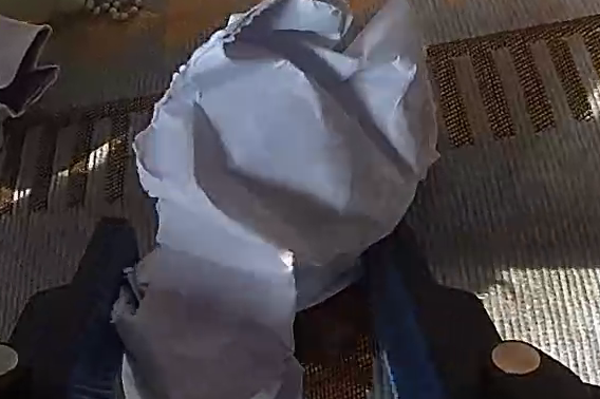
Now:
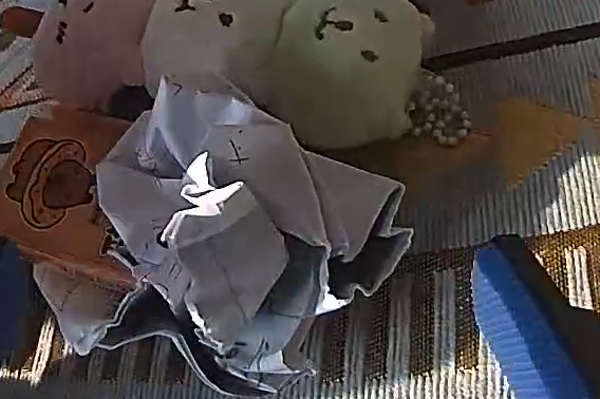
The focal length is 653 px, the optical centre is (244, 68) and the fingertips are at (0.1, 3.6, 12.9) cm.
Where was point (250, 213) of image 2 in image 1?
out of view
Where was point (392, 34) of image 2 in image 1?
out of view
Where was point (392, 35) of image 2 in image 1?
out of view
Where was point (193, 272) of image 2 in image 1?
out of view
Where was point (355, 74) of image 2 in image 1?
out of view
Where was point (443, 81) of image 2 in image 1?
out of view
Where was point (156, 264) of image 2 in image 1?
out of view
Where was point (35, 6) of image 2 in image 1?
out of view
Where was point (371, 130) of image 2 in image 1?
[50, 4]
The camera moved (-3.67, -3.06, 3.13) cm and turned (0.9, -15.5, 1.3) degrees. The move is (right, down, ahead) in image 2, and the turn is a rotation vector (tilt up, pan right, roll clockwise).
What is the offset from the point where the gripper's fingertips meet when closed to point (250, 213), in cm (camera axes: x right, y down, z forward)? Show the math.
Same point in image 1: out of view, so can't triangulate
Depth ≈ 11.6 cm
Right of the camera = (x - centre x) × depth / focal length = (250 - 244) × 11.6 / 653 = 0.1 cm
Down from the camera = (y - centre y) × depth / focal length = (213 - 68) × 11.6 / 653 = 2.6 cm
Offset = (right, down, depth) - fingertips = (0.1, 2.6, 11.6) - (0.1, 3.6, 12.9) = (0.0, -1.0, -1.3) cm
Would closing now pinch that exact spot? maybe
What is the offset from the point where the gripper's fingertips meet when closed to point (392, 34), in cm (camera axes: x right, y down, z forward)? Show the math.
Same point in image 1: out of view, so can't triangulate
Depth ≈ 15.9 cm
Right of the camera = (x - centre x) × depth / focal length = (392 - 244) × 15.9 / 653 = 3.6 cm
Down from the camera = (y - centre y) × depth / focal length = (34 - 68) × 15.9 / 653 = -0.8 cm
Offset = (right, down, depth) - fingertips = (3.6, -0.8, 15.9) - (0.1, 3.6, 12.9) = (3.5, -4.4, 3.0) cm
Would closing now pinch that exact spot? no
